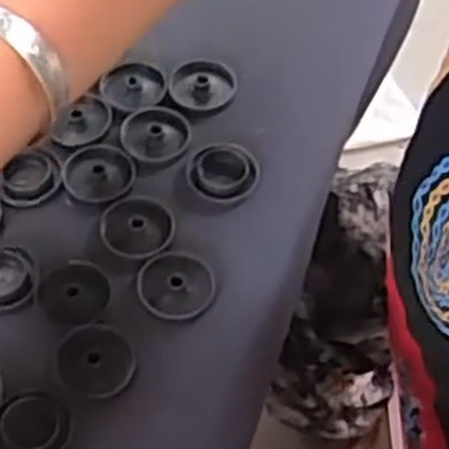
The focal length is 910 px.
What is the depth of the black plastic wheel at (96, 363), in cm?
37.6
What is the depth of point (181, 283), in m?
0.40
